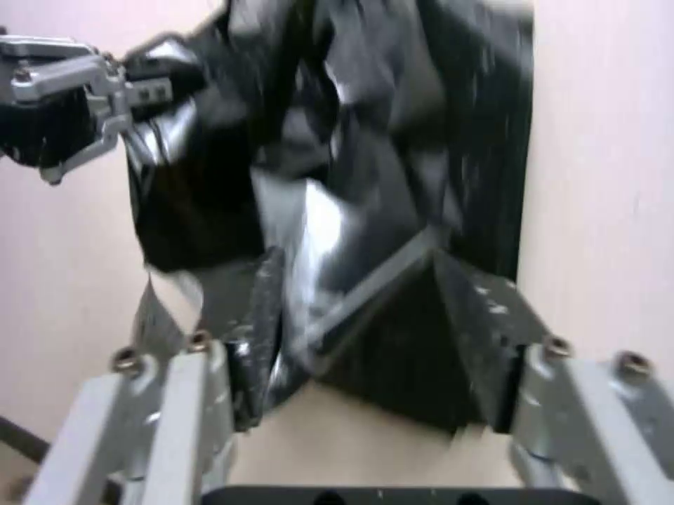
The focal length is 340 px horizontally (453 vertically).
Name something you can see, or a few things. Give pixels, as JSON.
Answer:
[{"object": "bag", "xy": [365, 176]}]

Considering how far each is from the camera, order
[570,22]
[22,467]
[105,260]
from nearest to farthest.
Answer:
[570,22], [105,260], [22,467]

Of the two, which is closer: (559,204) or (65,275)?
(559,204)

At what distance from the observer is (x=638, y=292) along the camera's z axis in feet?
1.039

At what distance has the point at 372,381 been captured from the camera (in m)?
0.386

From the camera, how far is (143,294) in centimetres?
58.9

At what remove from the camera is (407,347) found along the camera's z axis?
0.360 metres

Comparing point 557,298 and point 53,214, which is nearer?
point 557,298

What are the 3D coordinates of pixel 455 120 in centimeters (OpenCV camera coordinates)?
(10.2, -8.7, 29.4)

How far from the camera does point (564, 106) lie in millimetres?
304

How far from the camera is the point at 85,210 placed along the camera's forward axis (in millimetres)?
601

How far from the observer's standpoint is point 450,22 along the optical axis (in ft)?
0.921

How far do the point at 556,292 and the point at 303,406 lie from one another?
1.162 ft

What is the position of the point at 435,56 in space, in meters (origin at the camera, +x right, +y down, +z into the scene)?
(0.084, -0.126, 0.288)

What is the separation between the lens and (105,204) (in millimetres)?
576

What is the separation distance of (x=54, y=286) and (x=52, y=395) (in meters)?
0.247

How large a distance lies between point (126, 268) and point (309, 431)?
1.249 ft

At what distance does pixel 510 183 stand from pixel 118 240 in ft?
1.977
